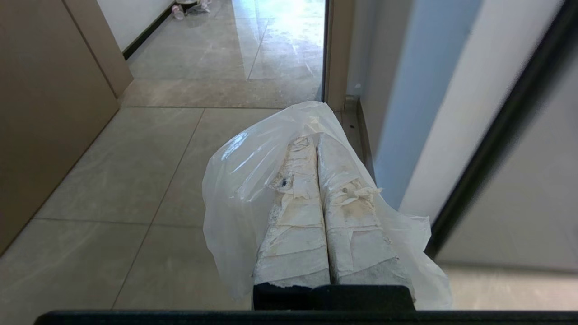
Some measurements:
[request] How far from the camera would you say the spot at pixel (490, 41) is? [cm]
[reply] 40.5 cm.
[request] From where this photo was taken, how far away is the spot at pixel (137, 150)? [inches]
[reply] 45.8 in.
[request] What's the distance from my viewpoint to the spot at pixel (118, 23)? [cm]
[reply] 165.2 cm.
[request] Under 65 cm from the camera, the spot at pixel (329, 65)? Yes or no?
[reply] No.
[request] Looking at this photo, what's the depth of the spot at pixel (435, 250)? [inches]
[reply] 29.6 in.
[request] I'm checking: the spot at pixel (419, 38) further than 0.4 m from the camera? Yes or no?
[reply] Yes.
